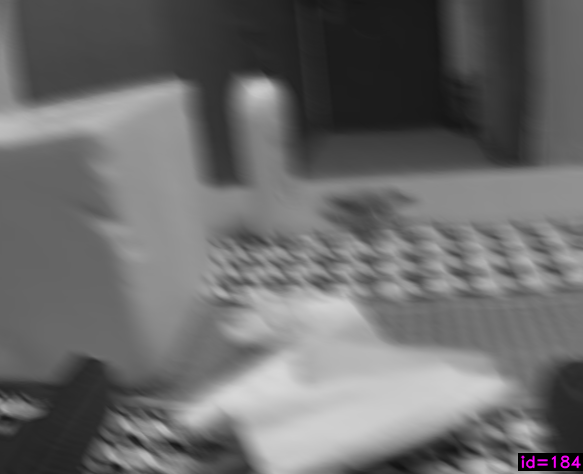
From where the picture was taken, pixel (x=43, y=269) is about 275mm away.
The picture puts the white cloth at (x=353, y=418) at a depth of 210mm.
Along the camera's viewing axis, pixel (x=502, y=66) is 2593mm out.
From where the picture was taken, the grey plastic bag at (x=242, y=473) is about 213mm away.
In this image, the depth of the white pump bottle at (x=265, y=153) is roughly 460mm.
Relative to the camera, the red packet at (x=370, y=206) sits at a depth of 480mm.
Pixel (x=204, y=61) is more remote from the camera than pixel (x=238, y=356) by 1474mm.
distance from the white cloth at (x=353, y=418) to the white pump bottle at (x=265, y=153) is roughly 295mm
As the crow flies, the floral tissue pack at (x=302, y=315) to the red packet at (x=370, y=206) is 210mm.
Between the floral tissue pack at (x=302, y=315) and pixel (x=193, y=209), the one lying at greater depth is pixel (x=193, y=209).
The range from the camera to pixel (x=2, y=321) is 295mm.
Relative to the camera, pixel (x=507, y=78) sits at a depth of 2607mm.
